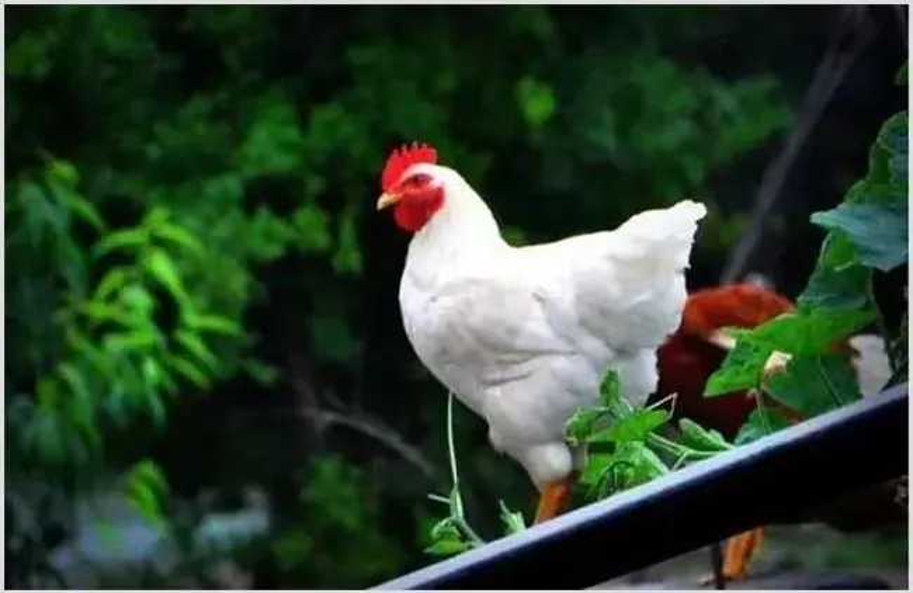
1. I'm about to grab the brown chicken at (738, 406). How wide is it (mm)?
About 247 millimeters.
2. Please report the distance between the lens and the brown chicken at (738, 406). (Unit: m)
Roughly 2.368 meters from the viewpoint.
